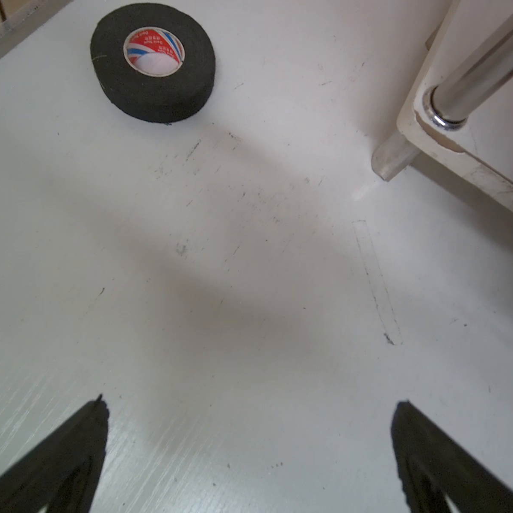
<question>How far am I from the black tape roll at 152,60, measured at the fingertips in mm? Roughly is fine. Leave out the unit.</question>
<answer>251</answer>
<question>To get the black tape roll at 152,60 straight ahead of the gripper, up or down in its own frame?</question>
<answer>up</answer>
